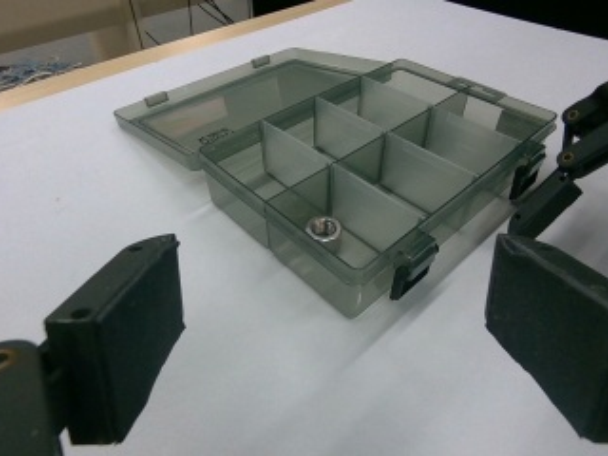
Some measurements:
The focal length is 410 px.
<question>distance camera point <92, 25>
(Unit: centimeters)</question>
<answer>~135.3cm</answer>
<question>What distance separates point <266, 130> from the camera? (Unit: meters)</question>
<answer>~0.262m</answer>
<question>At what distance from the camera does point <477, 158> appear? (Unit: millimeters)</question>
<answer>~268mm</answer>
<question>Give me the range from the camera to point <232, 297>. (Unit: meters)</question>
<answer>~0.216m</answer>
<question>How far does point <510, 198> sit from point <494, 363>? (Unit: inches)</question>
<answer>~4.8in</answer>
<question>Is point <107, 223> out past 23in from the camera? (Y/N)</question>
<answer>N</answer>
